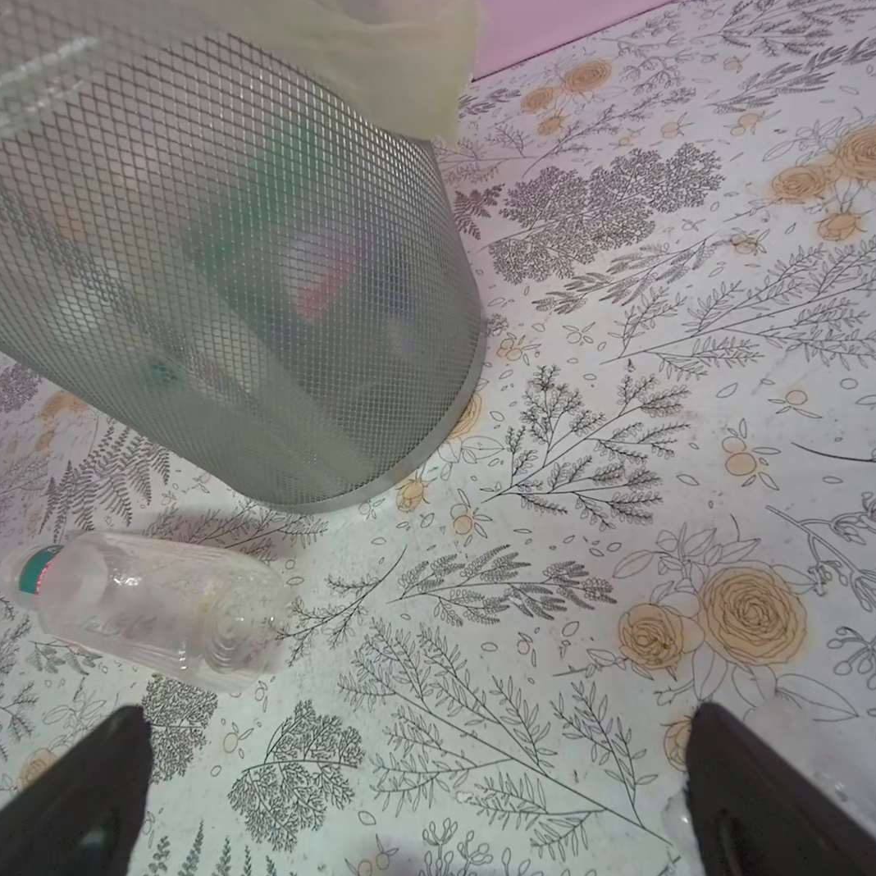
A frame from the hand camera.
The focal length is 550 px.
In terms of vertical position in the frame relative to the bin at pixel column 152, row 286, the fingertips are further down.
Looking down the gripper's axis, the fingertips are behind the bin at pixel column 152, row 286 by 123 mm.
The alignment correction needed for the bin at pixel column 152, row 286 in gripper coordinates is 91 mm to the left and 45 mm up.
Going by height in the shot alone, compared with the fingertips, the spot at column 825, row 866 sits lower.
